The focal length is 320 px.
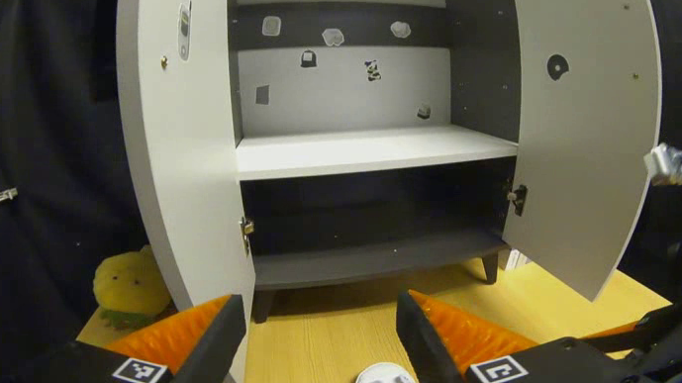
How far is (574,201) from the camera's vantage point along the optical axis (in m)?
0.360

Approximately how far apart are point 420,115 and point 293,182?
0.343 meters

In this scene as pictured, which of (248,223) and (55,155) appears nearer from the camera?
(248,223)

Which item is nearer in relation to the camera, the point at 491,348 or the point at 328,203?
the point at 491,348

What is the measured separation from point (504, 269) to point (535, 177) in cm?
29.1

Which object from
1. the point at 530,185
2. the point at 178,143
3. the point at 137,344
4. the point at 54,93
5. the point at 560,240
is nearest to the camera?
the point at 137,344

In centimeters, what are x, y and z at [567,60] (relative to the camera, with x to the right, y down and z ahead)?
(32.2, -18.8, 31.9)

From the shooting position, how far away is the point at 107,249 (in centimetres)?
75.9

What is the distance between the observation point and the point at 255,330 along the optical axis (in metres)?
0.496

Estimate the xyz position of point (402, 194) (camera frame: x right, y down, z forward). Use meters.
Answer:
(0.147, 0.010, 0.746)

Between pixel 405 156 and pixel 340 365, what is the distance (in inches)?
14.90

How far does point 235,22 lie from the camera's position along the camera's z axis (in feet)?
1.694

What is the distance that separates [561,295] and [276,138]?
0.696 meters

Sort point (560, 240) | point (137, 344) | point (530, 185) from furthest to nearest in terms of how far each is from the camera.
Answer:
1. point (530, 185)
2. point (560, 240)
3. point (137, 344)

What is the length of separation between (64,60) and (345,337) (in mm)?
1000

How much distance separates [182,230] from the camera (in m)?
0.193

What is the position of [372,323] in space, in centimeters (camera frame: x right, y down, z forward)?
(5.9, 26.8, 51.8)

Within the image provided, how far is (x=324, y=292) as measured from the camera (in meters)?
0.601

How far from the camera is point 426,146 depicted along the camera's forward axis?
19.30 inches

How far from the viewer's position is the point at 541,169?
1.381ft

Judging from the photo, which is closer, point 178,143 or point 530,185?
point 178,143

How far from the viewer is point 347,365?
16.81 inches

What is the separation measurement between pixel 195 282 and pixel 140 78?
16.0 centimetres
